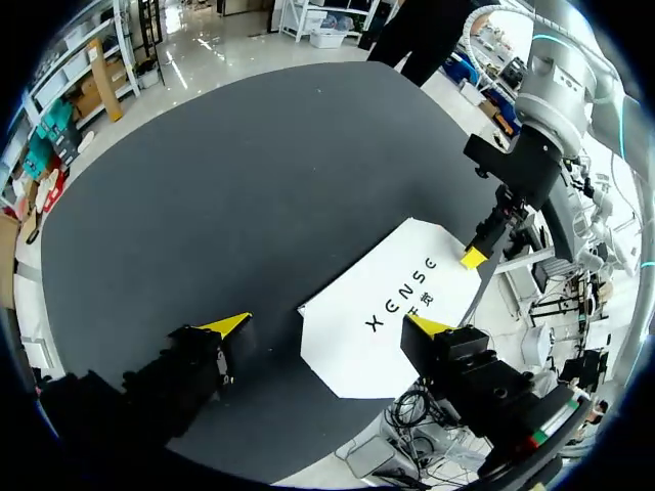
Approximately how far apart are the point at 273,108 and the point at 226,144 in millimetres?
126

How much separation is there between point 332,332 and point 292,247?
0.123 m

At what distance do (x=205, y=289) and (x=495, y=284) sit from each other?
190.5 centimetres

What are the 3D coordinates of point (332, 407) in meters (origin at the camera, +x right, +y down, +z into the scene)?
(0.004, 0.222, 0.224)

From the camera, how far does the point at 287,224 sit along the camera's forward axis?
289 mm

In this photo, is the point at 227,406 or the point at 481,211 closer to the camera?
the point at 227,406

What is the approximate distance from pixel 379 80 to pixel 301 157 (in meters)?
0.416

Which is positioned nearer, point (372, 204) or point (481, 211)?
point (372, 204)

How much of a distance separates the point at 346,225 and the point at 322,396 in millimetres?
241

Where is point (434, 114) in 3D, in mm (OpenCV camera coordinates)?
(307, -370, 499)

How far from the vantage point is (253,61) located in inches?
60.86

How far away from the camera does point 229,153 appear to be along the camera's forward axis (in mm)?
303

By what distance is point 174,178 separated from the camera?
26.8 centimetres

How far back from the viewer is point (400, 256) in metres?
0.264

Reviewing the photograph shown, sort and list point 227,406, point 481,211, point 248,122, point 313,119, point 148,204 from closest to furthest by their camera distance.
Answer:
1. point 227,406
2. point 148,204
3. point 248,122
4. point 313,119
5. point 481,211

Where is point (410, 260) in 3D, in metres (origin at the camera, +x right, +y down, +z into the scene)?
(0.104, 0.025, 0.261)

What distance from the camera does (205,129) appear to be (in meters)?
0.308

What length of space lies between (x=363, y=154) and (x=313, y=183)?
0.385 ft

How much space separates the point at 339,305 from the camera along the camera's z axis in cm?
23.0

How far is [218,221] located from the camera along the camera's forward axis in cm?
26.7

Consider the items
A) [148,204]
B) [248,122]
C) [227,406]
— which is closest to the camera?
[227,406]

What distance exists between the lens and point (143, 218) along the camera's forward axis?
0.237 meters

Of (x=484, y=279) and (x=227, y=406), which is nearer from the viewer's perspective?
(x=227, y=406)
